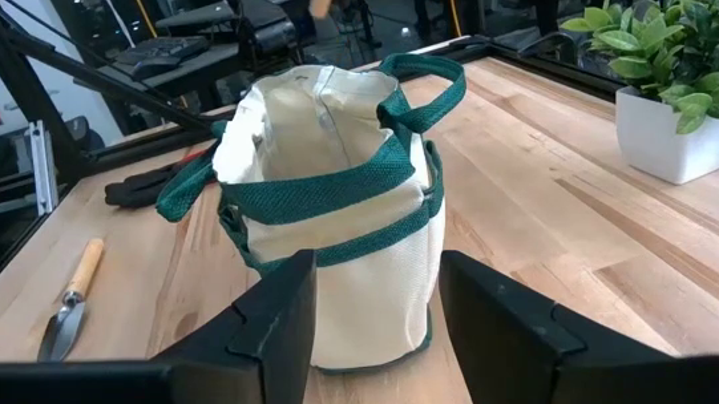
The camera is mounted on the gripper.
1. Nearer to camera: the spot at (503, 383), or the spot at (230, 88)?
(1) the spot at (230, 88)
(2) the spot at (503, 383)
(2)
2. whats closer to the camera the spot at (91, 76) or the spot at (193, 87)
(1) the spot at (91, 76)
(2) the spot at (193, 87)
(1)
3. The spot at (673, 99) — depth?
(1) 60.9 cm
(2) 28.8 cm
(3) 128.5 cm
(2)
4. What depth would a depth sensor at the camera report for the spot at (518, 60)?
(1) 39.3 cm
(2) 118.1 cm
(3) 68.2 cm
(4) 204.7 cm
(3)
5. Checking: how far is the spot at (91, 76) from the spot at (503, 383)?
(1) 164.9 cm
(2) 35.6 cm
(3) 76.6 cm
(3)
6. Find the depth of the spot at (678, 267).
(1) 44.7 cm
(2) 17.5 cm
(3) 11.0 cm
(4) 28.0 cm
(4)
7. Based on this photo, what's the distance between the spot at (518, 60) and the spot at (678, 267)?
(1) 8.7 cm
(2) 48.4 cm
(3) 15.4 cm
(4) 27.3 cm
(2)
